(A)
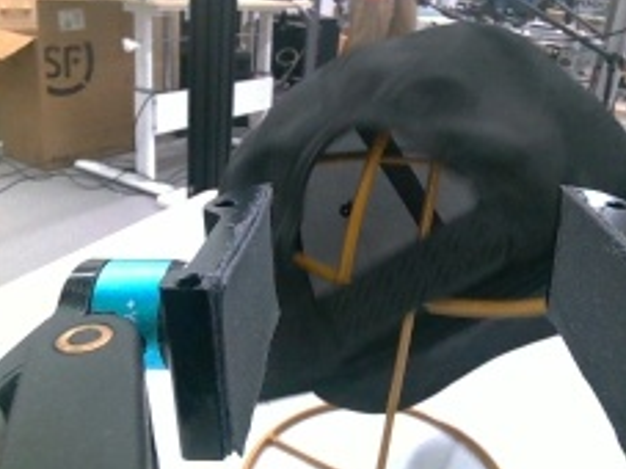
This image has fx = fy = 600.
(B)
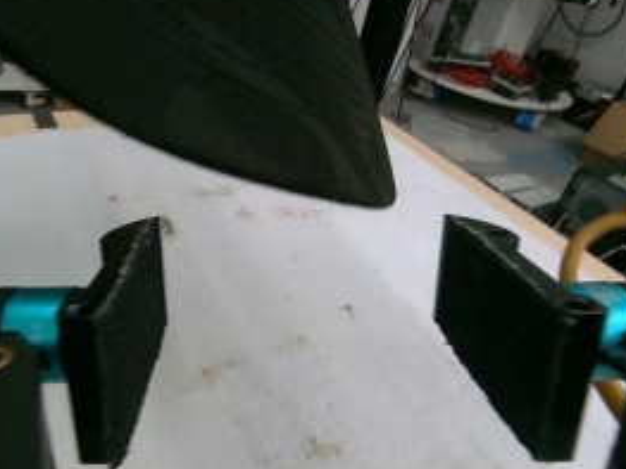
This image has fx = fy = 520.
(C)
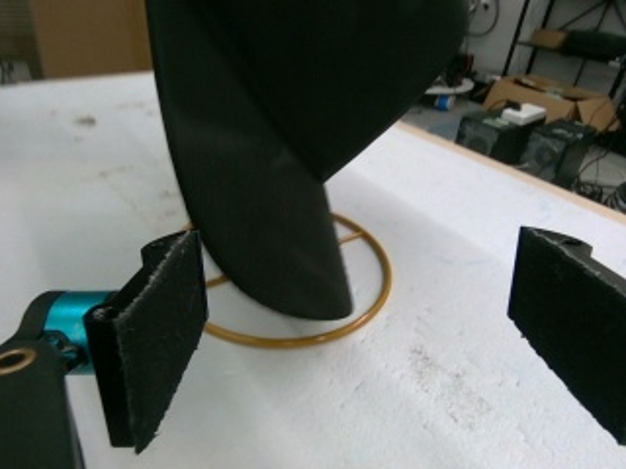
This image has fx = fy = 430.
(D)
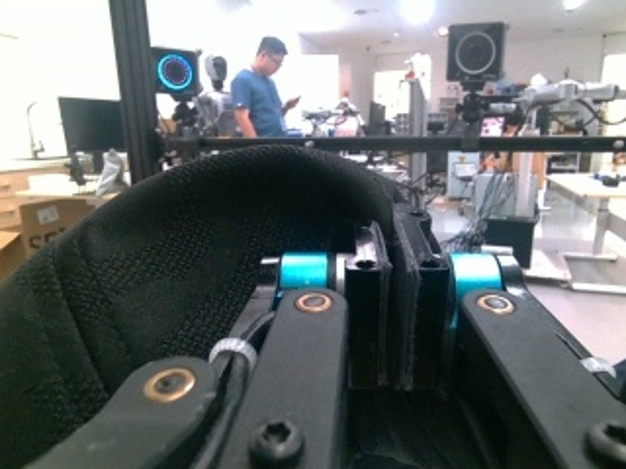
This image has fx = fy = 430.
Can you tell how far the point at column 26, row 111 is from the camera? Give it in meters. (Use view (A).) About 2.4 m from the camera.
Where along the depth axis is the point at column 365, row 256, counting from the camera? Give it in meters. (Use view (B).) Roughly 0.4 m from the viewpoint.
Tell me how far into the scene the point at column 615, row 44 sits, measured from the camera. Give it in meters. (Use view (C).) I'd say 2.7 m.
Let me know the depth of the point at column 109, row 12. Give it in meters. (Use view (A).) Roughly 2.4 m.
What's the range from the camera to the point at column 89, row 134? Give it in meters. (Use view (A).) About 2.6 m.
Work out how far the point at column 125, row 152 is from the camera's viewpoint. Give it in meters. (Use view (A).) Roughly 2.7 m from the viewpoint.
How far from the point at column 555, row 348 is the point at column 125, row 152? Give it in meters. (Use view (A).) That's roughly 2.5 m.
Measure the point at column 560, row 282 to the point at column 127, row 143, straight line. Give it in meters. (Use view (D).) Around 2.7 m, point to point.
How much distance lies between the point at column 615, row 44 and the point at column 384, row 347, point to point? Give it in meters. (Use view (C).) They're about 3.3 m apart.
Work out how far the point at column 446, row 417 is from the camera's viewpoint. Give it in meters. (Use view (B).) The point at column 446, row 417 sits about 0.3 m away.
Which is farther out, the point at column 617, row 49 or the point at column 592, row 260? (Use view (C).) The more distant is the point at column 617, row 49.
